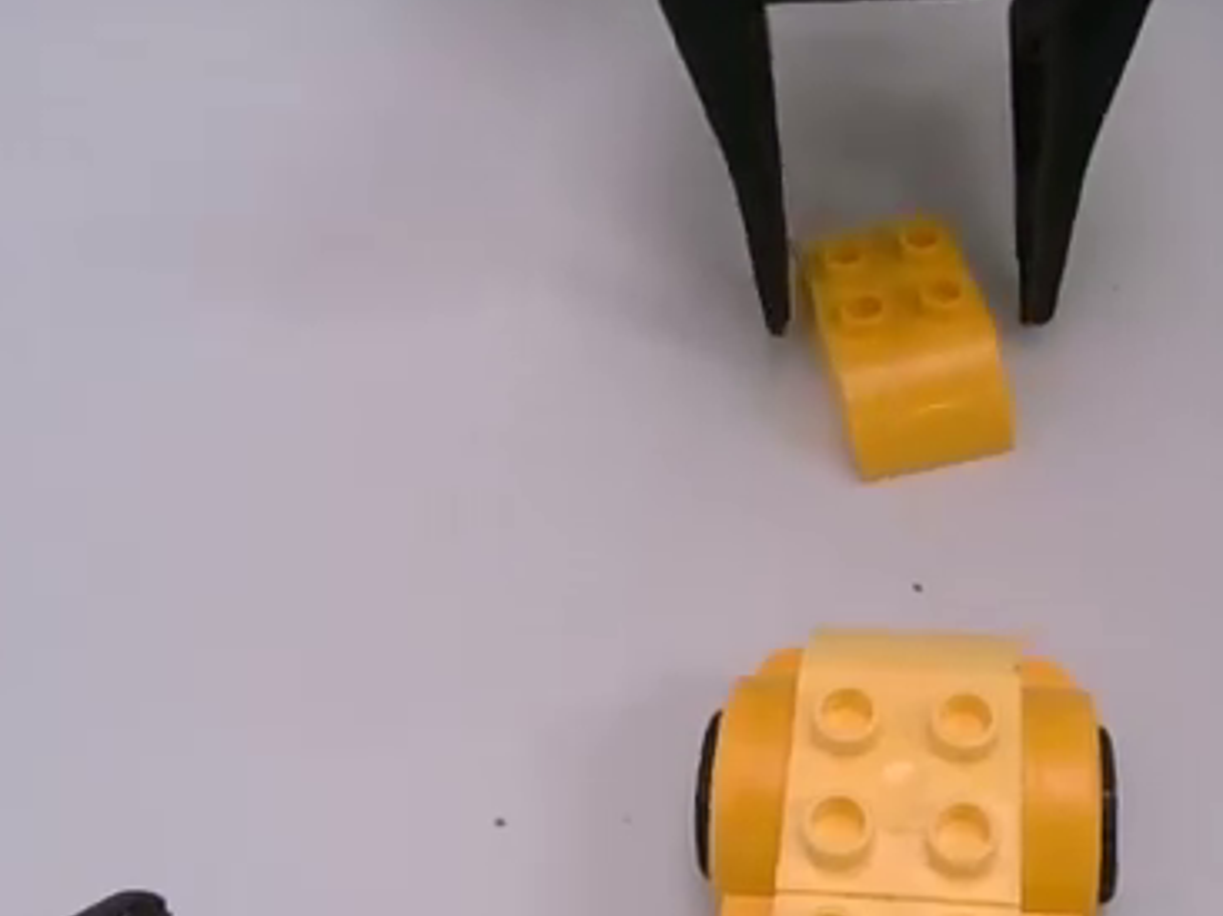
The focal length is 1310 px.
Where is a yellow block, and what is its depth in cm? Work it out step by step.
Position in the image: (903, 322)
Opposite edges: (831, 367), (993, 326)
Span in the image = √((993 - 831)² + (367 - 326)²) = 167 px
Real span ≈ 3.2 cm
Depth = focal length × real span / span in the image = 1310 × 3.2 / 167 = 25.1 cm
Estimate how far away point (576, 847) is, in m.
0.214
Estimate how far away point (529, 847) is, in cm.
21.5
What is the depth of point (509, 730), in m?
0.228
